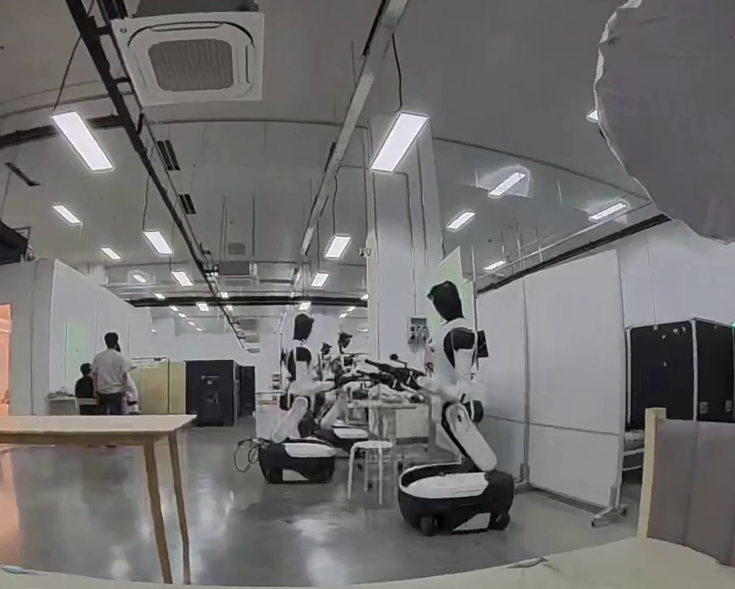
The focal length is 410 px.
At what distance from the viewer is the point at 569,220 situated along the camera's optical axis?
898.2 cm

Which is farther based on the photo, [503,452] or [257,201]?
[257,201]

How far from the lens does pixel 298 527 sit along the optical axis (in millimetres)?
2329

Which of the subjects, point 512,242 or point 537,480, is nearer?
point 537,480

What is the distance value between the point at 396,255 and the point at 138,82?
4331 mm

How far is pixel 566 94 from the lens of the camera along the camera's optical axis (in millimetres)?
5588

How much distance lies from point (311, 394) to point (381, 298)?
2.810m

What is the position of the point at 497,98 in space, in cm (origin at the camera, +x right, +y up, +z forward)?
(203.4, 311.9, 597.2)

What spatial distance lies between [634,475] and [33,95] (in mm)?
8660

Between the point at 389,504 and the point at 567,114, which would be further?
the point at 567,114

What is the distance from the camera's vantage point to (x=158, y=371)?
6920 millimetres

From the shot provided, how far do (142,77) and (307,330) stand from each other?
104.94 inches

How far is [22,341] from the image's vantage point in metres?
5.142

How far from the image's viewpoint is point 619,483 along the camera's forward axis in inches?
87.71

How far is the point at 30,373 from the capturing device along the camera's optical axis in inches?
199.53

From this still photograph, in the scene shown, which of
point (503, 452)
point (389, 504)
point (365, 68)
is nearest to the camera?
point (389, 504)

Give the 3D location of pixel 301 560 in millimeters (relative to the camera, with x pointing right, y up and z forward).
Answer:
(-323, -1364, 1808)

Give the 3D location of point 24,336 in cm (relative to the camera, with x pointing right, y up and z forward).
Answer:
(-550.2, -36.5, 516.5)

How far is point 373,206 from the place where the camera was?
21.290 ft

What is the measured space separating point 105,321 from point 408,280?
18.617 ft

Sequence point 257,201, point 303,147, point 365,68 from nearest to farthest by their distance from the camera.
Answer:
1. point 365,68
2. point 303,147
3. point 257,201

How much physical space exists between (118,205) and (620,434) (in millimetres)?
8948

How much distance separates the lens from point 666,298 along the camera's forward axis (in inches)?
234.92
